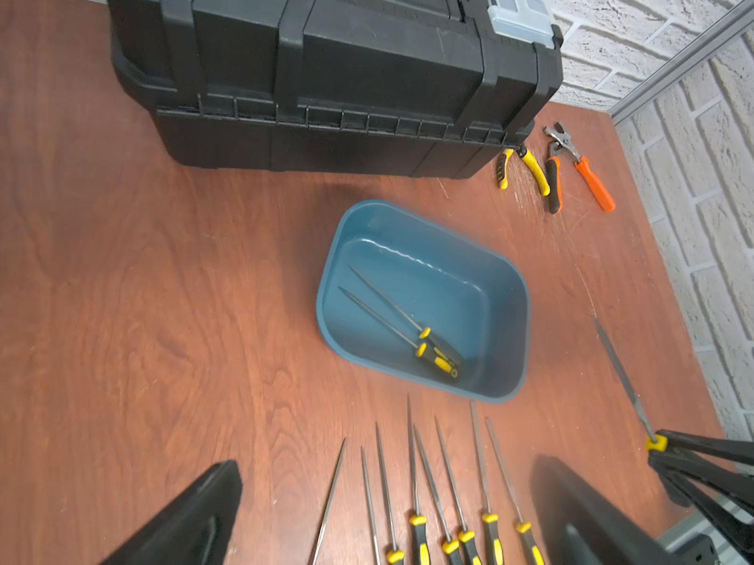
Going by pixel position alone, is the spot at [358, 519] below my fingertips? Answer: Yes.
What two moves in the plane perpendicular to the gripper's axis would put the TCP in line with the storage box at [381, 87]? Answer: 0.007 meters left; 0.110 meters up.
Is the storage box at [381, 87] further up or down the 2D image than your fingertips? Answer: Up.
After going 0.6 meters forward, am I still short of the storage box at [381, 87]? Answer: No.
